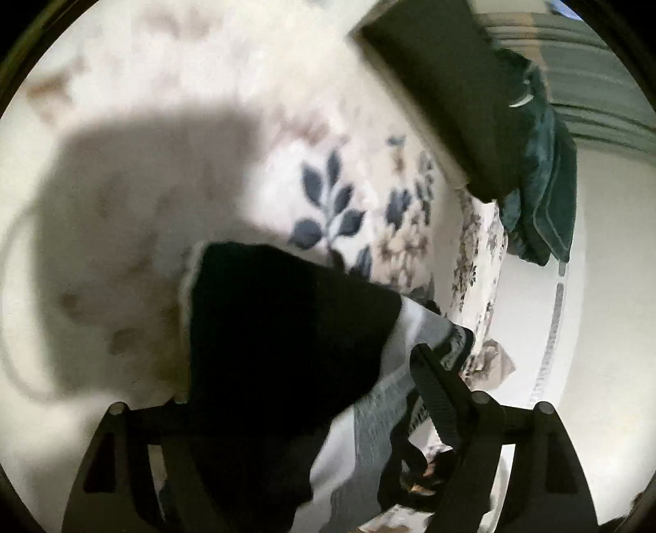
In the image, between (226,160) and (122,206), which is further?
(226,160)

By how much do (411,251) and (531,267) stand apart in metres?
1.026

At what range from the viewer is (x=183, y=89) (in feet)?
0.296

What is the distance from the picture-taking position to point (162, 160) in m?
0.096

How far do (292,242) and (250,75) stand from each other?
11.9cm

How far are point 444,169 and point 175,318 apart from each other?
1.192ft

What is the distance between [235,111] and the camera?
0.383ft

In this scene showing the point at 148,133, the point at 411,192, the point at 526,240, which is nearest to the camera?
the point at 148,133

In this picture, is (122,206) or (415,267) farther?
(415,267)

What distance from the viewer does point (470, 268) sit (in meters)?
0.492

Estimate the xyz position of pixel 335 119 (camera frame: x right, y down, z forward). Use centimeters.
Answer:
(0.4, -12.4, 17.0)

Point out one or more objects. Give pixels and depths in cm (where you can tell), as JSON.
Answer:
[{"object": "black garment", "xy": [287, 328]}, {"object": "floral bedspread", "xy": [328, 103], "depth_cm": 16.1}]

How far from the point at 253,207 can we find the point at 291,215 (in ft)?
0.095

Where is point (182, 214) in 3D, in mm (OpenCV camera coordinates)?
(-76, -33, 111)

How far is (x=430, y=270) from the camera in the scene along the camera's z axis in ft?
1.103

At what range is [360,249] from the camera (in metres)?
0.218

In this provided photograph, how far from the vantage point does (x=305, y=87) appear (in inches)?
5.65

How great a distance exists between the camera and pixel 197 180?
113 mm
